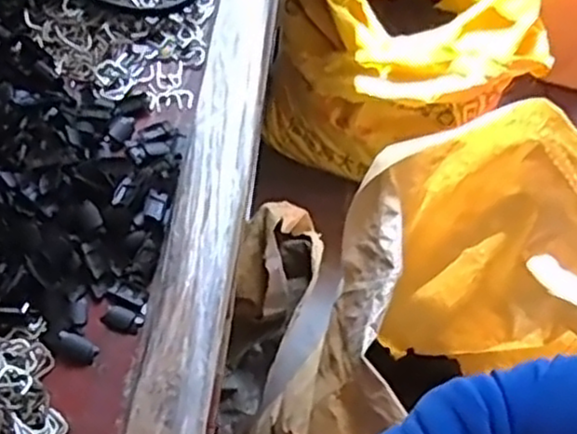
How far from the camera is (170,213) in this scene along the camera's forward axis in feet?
1.521

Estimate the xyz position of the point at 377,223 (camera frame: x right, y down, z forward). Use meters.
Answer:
(0.073, 0.008, 0.609)

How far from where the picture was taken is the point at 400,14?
1.453m

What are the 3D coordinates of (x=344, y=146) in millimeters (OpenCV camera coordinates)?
(96, -119, 1295)

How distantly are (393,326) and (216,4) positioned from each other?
52.7 cm

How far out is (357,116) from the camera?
1.235m

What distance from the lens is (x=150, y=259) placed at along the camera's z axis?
0.447m

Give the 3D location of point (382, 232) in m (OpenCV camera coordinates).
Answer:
(0.076, 0.015, 0.605)

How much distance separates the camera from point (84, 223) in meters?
0.451

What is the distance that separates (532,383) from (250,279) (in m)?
0.672

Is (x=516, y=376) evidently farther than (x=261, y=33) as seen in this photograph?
No

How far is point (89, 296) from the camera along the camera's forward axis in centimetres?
43.3

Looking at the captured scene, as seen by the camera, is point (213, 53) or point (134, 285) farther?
point (213, 53)

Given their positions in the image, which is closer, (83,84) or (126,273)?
(126,273)

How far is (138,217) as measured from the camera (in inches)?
18.00

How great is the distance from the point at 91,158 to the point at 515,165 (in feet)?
1.319

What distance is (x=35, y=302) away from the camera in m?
0.422

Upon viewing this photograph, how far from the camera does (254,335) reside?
0.990 metres

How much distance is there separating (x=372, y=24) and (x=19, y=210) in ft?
2.780

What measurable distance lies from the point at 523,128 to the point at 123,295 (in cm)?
41.2

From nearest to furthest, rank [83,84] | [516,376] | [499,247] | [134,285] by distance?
[516,376], [134,285], [83,84], [499,247]

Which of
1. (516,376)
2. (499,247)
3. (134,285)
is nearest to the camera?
(516,376)

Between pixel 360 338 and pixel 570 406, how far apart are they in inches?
11.42
